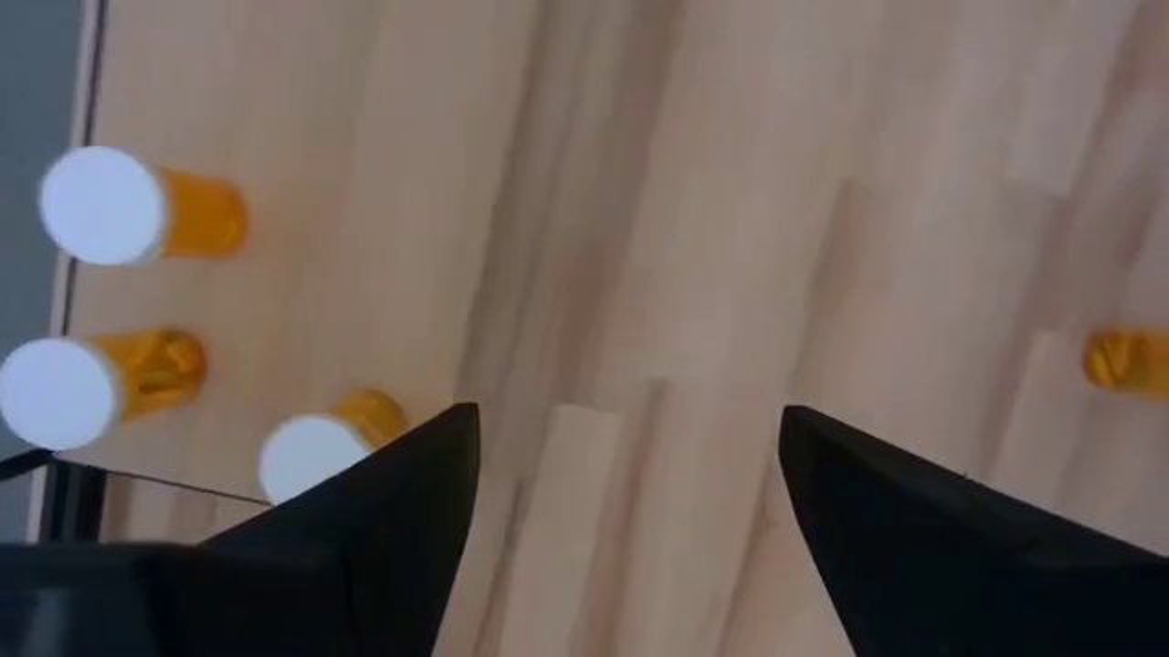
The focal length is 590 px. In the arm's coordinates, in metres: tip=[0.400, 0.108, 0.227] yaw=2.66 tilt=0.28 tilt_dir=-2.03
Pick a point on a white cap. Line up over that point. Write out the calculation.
White cap: at (59, 375)
Where the gripper would land: (609, 339)
Offset right in the picture ≈ -0.219 m
Offset up in the picture ≈ -0.005 m
Picture right, in the arm's axes = (cos(yaw), sin(yaw)) = (cos(2.66), sin(2.66)) = (-0.886, 0.463)
Picture up, in the arm's axes = (-sin(yaw), cos(yaw)) = (-0.463, -0.886)
Move = offset right * picture right + offset up * picture up = -0.219 * (-0.886, 0.463) + (-0.005) * (-0.463, -0.886) = (0.196, -0.097) m
Goal = tip + move = (0.400, 0.108) + (0.196, -0.097) = (0.596, 0.011) m
Distance to move = sqrt(0.196^2 + (-0.097)^2) = 0.219 m
Lined up already (within 0.02 m)? 0.219 >= 0.02, so no
